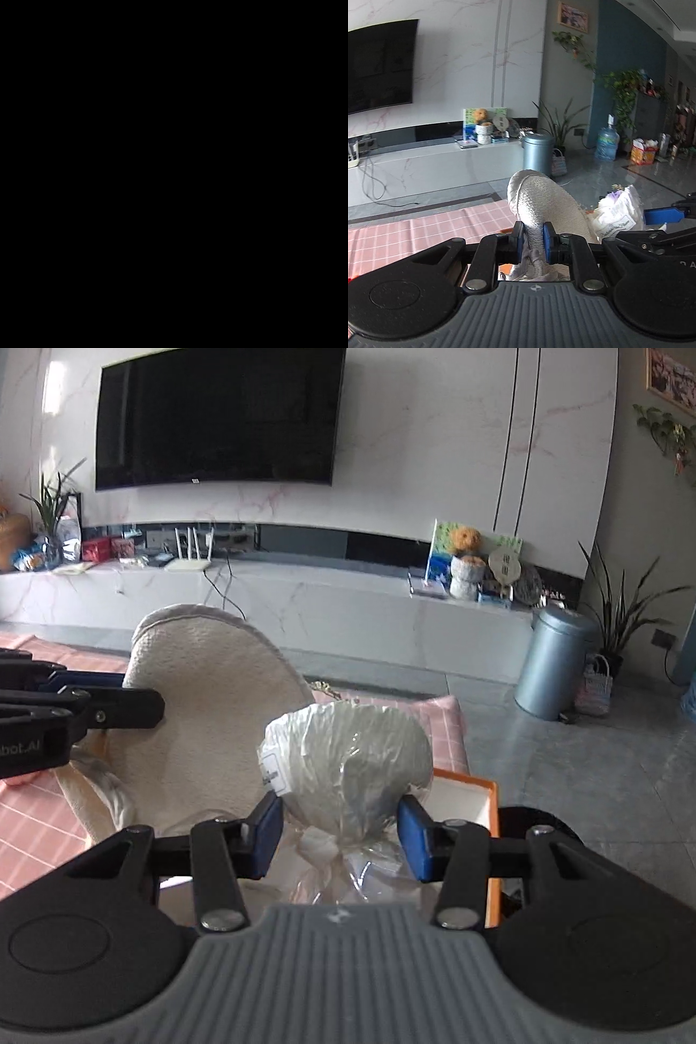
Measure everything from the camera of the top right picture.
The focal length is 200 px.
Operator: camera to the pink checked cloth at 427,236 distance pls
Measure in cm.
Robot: about 43 centimeters
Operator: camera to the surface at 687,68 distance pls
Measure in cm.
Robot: about 307 centimeters
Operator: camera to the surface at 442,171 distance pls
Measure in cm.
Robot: about 143 centimeters
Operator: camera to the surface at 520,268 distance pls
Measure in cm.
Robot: about 13 centimeters
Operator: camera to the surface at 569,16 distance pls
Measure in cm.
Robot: about 165 centimeters
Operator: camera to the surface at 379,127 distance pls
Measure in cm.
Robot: about 128 centimeters
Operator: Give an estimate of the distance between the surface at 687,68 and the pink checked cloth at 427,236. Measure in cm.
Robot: about 566 centimeters
